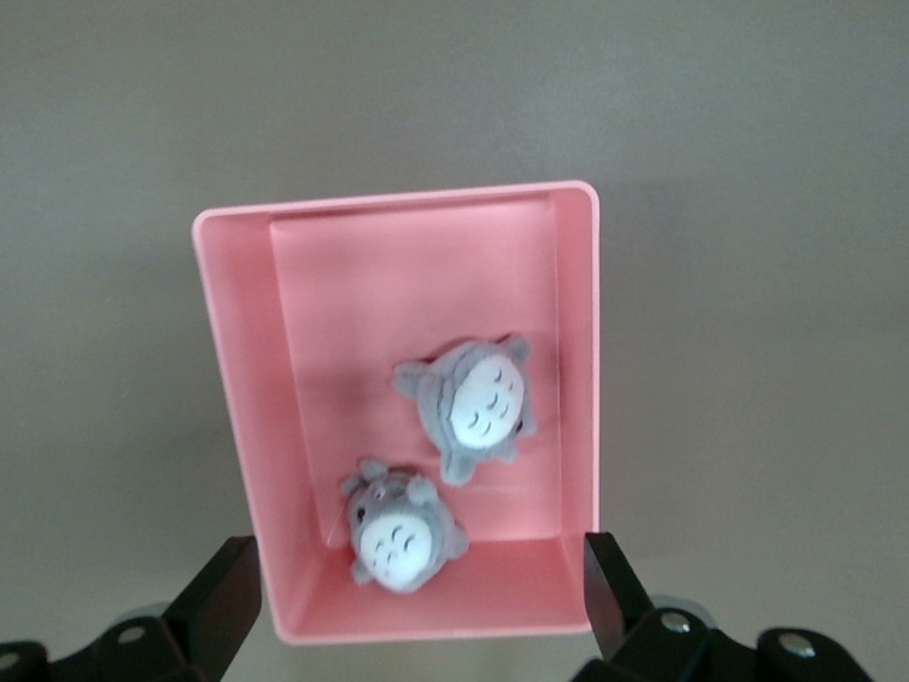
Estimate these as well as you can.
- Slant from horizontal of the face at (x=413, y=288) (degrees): 1
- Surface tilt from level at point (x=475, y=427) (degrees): 12
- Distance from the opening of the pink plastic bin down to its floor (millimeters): 95
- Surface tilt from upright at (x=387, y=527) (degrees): 60
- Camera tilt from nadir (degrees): 17
